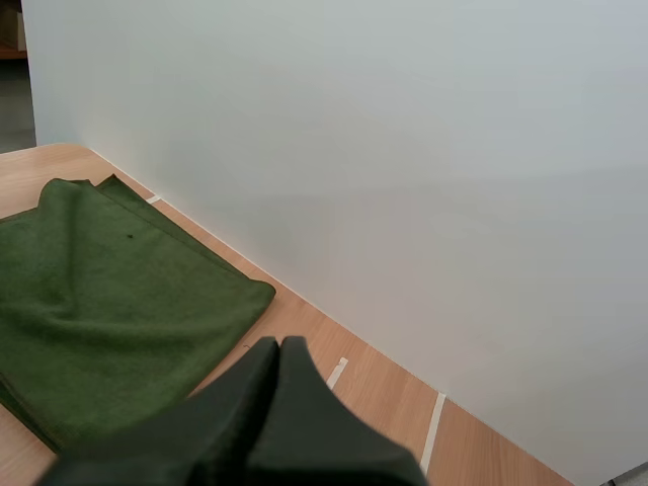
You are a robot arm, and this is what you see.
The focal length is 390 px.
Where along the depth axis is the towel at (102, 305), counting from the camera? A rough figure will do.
52cm.
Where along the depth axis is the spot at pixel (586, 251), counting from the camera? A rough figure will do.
46cm.
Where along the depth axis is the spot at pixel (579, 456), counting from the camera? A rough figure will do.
58cm.
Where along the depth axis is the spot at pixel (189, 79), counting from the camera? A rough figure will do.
59cm.
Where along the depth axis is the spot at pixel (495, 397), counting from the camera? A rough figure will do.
60cm.
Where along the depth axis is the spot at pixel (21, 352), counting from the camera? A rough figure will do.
43cm.
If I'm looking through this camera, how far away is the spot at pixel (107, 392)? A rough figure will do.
44cm.
